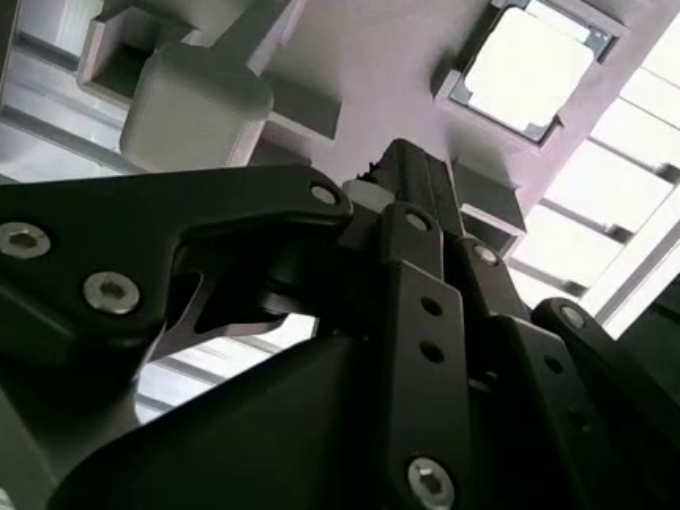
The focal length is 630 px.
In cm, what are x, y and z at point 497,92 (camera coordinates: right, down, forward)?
(6.7, -6.9, 25.8)

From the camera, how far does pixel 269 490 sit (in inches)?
2.60

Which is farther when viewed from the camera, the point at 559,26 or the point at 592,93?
the point at 592,93

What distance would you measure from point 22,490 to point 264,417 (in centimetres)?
2.8

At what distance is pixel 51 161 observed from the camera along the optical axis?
12.44 inches

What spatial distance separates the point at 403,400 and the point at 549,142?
0.776ft

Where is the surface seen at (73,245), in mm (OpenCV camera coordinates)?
(-34, -1, 80)

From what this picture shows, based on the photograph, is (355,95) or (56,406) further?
(355,95)

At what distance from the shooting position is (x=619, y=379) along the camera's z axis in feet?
0.355

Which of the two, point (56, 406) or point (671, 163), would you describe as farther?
point (671, 163)

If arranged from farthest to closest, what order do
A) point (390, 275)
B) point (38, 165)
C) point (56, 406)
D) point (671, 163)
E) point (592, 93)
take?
point (38, 165) > point (671, 163) > point (592, 93) > point (390, 275) > point (56, 406)

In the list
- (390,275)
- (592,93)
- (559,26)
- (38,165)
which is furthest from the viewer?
(38,165)

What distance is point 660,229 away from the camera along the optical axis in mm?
314

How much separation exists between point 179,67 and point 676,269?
0.291 m

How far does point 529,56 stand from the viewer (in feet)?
0.813

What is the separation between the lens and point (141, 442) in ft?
0.214

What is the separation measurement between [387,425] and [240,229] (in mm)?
43

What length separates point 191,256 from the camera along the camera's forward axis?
0.318 ft

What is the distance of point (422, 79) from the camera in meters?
0.273

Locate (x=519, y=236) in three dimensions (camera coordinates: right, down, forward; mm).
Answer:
(78, -8, 269)

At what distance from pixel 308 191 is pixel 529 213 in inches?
8.82

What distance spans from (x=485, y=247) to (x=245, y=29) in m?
0.092

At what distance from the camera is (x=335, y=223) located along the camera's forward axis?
113 mm
